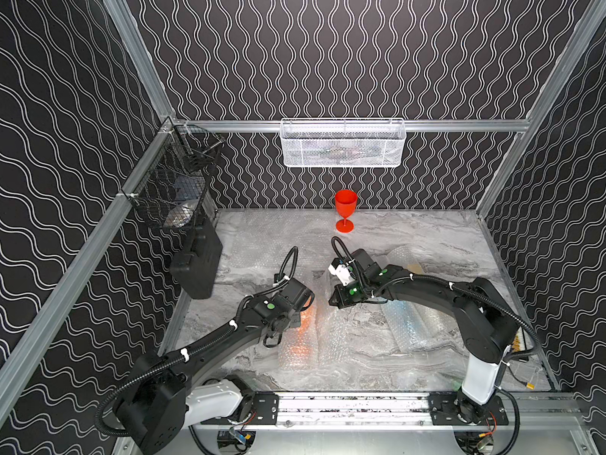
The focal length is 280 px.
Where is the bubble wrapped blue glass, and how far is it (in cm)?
(414, 327), 81.7 cm
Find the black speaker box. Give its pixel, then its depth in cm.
(196, 265), 83.6 cm
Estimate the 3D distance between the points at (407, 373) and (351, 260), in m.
0.385
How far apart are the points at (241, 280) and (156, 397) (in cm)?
62.1
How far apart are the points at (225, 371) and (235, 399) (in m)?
0.227
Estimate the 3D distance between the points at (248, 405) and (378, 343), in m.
0.405
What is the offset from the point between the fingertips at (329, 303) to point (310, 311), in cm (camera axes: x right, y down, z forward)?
-5.9, 1.9, -2.5
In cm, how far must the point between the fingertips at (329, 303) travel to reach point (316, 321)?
6.7
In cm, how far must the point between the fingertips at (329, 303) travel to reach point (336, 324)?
7.4
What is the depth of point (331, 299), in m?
0.870
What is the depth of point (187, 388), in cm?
43.0
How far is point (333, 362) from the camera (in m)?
0.801
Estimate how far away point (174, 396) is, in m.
0.398
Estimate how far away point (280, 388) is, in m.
0.799
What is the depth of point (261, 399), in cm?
77.8
